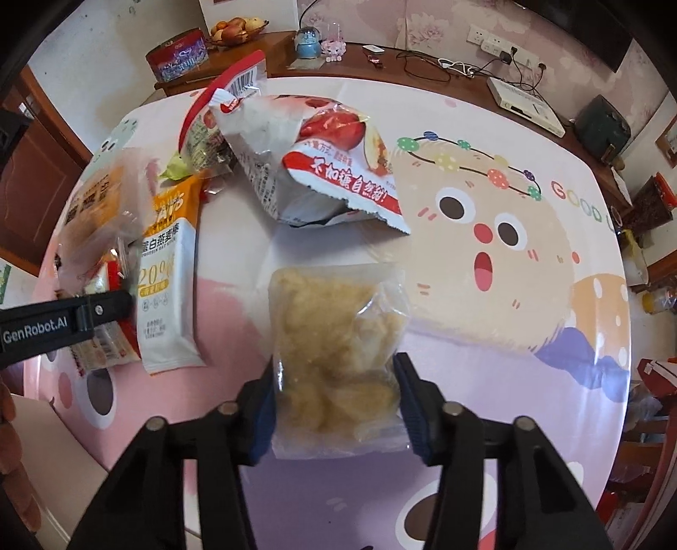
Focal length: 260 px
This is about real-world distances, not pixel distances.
Distance of point (x=480, y=91) relative to point (x=395, y=425)?
=> approximately 1141 millimeters
Who is nearer to the camera, point (x=235, y=143) or point (x=480, y=91)?
=> point (x=235, y=143)
Depth to point (x=249, y=375), please.
=> approximately 126 millimeters
Tell me the distance from the viewpoint to point (x=395, y=425).
=> approximately 97 millimeters
Could you estimate how far point (x=198, y=383) is from the camera?
=> approximately 124 millimeters
What's the depth to point (x=381, y=171)?
=> approximately 113 millimeters
What's the z-distance of point (x=381, y=381) from the camera?
=> approximately 99 millimeters
I'm wondering how far point (x=381, y=171) is from point (x=235, y=143).
=> approximately 75 millimeters
